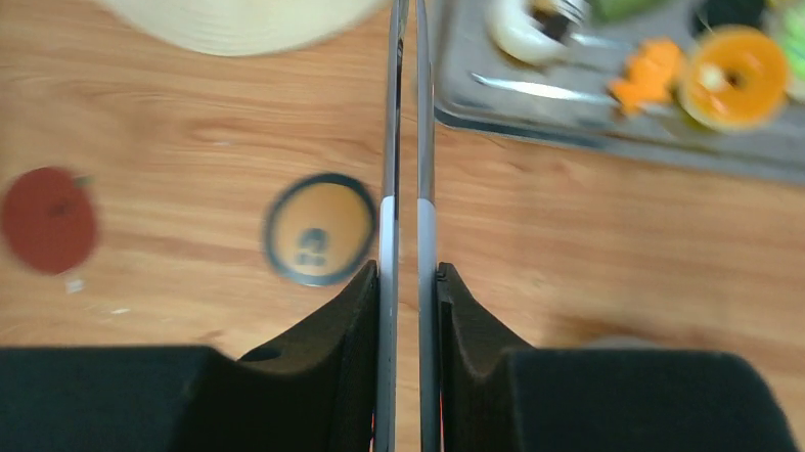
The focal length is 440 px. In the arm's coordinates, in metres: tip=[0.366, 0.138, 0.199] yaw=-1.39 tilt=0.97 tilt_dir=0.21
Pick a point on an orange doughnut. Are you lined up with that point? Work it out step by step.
Orange doughnut: at (735, 76)
Going straight down, the gripper lands at: (432, 269)
Offset right in the image ~ 0.211 m
Offset up in the image ~ 0.133 m
Image right, in the arm's axes = (cos(yaw), sin(yaw)) = (cos(-1.39), sin(-1.39)) = (0.180, -0.984)
Image up, in the arm's axes = (-sin(yaw), cos(yaw)) = (0.984, 0.180)
Move = offset right * image right + offset up * image up = 0.211 * (0.180, -0.984) + 0.133 * (0.984, 0.180) = (0.169, -0.184) m
New position = tip + move = (0.366, 0.138) + (0.169, -0.184) = (0.535, -0.046) m
Length of the move = sqrt(0.169**2 + (-0.184)**2) = 0.250 m
Lined up (within 0.02 m)? 0.250 >= 0.02, so no
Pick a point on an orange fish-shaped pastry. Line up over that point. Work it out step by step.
Orange fish-shaped pastry: at (655, 63)
Going straight down, the gripper lands at: (432, 269)
Offset right in the image ~ 0.161 m
Offset up in the image ~ 0.147 m
Image right, in the arm's axes = (cos(yaw), sin(yaw)) = (cos(-1.39), sin(-1.39)) = (0.180, -0.984)
Image up, in the arm's axes = (-sin(yaw), cos(yaw)) = (0.984, 0.180)
Move = offset right * image right + offset up * image up = 0.161 * (0.180, -0.984) + 0.147 * (0.984, 0.180) = (0.174, -0.132) m
New position = tip + move = (0.366, 0.138) + (0.174, -0.132) = (0.540, 0.006) m
Length of the move = sqrt(0.174**2 + (-0.132)**2) = 0.218 m
Lined up before moving (within 0.02 m)? 0.218 >= 0.02, so no
